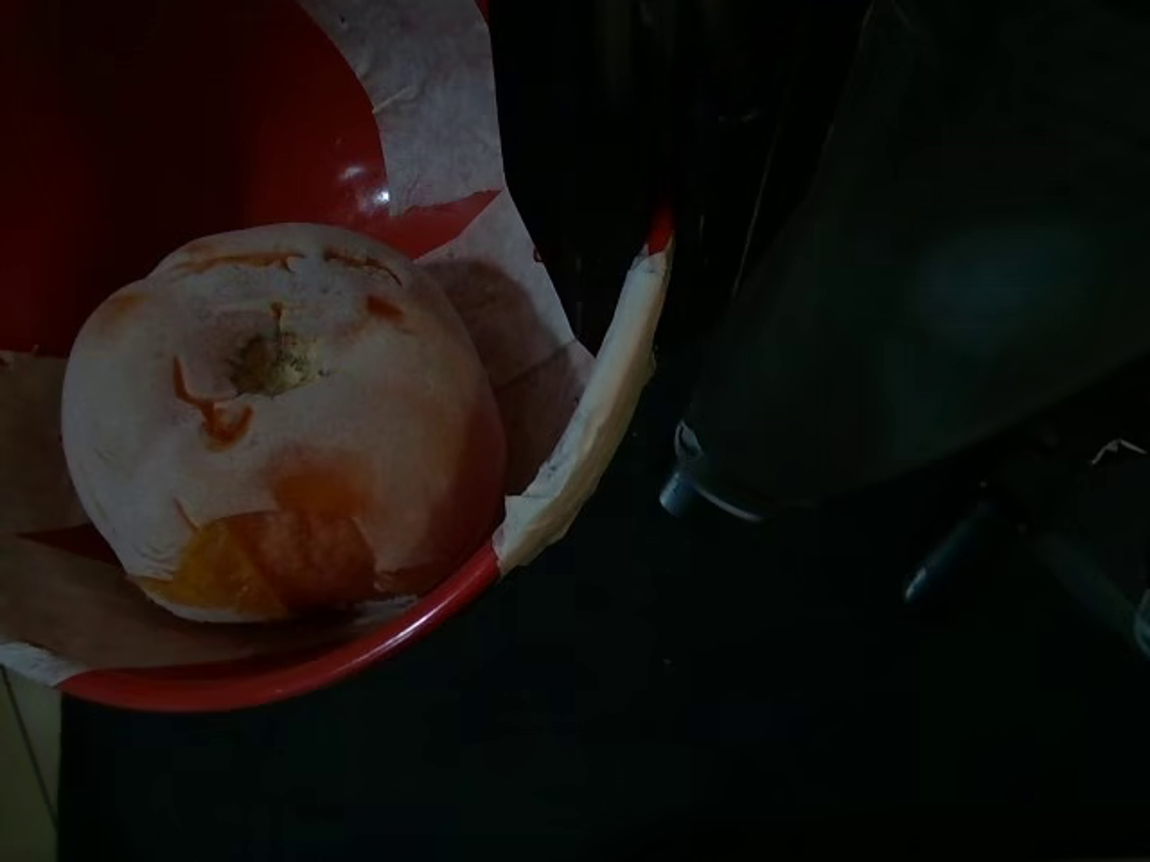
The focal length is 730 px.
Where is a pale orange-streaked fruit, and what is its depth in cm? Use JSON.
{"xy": [281, 421], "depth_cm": 9.4}
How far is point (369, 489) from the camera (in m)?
0.094
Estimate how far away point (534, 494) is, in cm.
8.3
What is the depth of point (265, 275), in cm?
10.6
